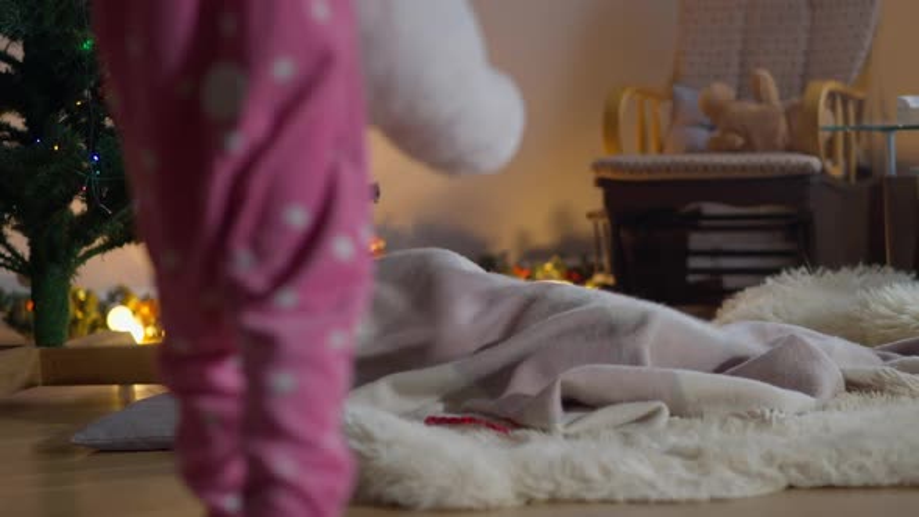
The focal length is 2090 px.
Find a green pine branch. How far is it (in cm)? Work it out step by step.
Position in the image: (109, 237)
Opposite edges: (77, 265), (133, 214)
Size in pixels = sqrt((133 - 77)^2 + (265 - 214)^2) = 76 px
Real size: about 14.0 cm
Distance = focal length * real size / size in pixels = 2090 * 14.0 / 76 = 385.0 cm
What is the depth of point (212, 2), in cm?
252.7
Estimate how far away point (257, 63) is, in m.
2.503
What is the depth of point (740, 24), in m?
5.718
